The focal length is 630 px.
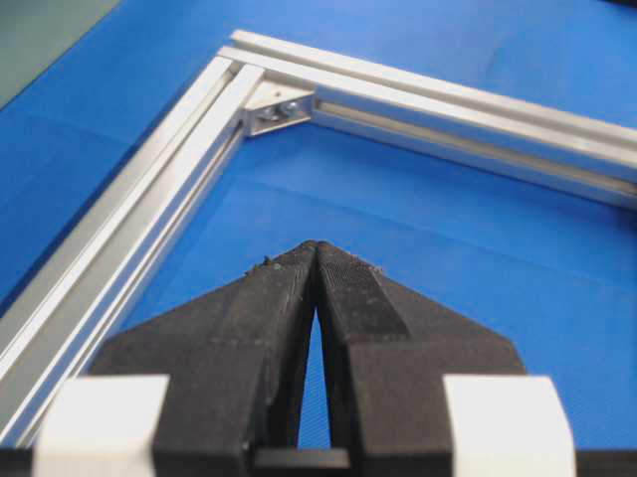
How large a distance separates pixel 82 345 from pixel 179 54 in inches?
8.71

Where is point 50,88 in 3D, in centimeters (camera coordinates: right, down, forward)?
(-14.8, -8.4, 36.3)

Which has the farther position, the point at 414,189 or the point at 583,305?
the point at 414,189

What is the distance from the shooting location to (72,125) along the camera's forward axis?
34.4 cm

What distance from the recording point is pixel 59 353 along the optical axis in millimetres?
221

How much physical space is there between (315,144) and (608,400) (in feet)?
0.621

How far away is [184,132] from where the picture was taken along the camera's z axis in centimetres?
31.1

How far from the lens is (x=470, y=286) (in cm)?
28.9

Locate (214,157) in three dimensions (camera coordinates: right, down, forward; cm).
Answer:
(-4.6, -3.8, 31.6)

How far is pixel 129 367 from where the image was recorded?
0.070 metres

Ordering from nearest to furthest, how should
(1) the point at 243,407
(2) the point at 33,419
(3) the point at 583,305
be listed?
(1) the point at 243,407 < (2) the point at 33,419 < (3) the point at 583,305

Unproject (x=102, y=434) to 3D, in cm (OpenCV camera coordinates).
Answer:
(-2.0, 1.9, 6.1)

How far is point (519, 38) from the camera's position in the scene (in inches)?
16.95

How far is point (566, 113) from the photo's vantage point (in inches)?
12.97

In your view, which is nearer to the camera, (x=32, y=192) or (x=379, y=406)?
(x=379, y=406)

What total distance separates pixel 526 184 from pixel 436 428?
298mm

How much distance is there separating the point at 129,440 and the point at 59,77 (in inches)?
13.94

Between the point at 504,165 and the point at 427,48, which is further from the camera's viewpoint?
the point at 427,48

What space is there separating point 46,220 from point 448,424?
0.900 ft

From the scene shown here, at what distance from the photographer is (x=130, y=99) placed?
36.1 cm

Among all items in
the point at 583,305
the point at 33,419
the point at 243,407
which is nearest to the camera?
the point at 243,407

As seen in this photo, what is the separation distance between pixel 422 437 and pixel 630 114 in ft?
1.257

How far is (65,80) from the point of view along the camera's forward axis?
369 millimetres
